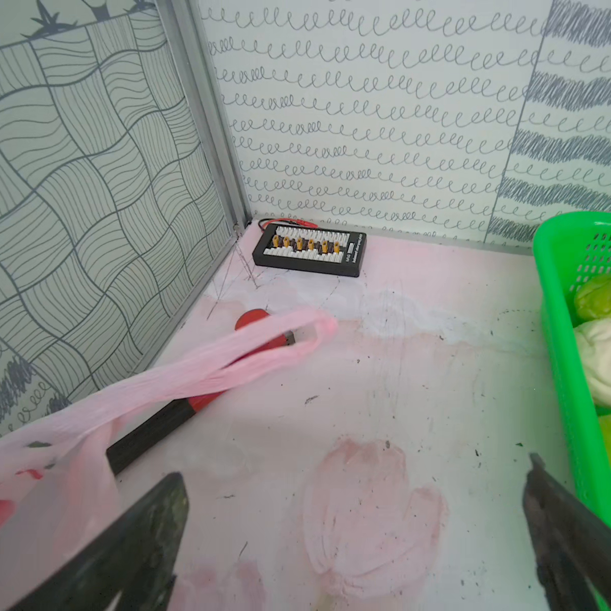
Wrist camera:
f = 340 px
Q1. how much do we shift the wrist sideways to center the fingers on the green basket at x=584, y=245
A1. right 23.8 cm

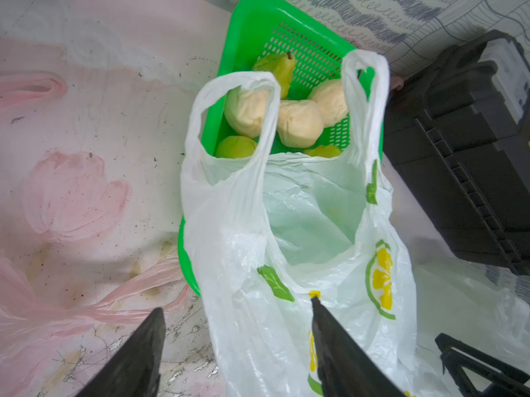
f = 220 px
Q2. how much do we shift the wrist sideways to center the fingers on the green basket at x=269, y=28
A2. right 4.4 cm

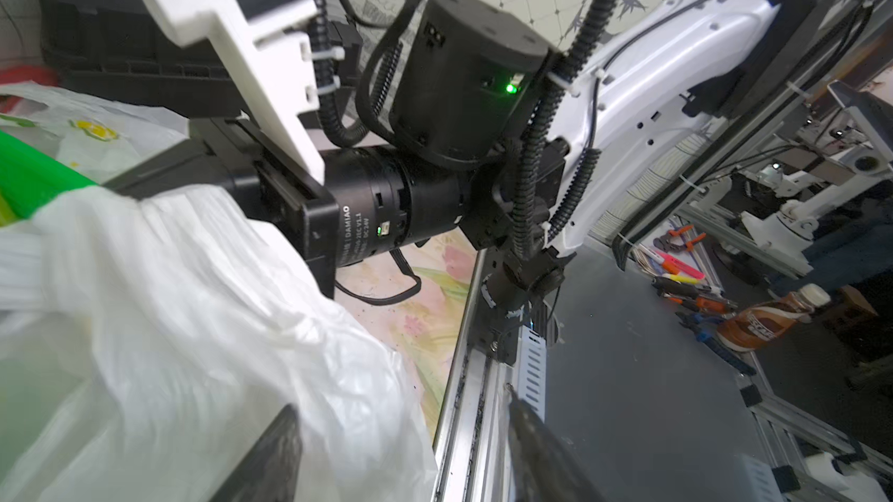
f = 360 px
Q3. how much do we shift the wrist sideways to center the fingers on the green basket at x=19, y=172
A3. left 36.2 cm

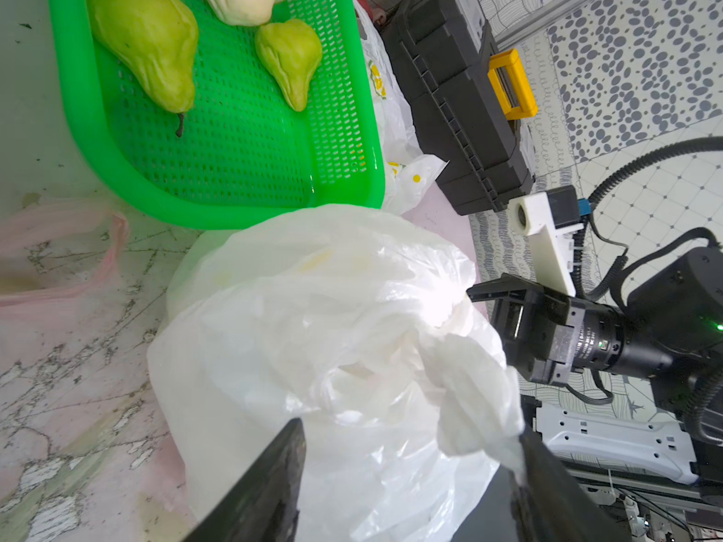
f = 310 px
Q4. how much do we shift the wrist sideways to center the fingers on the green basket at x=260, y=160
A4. left 16.4 cm

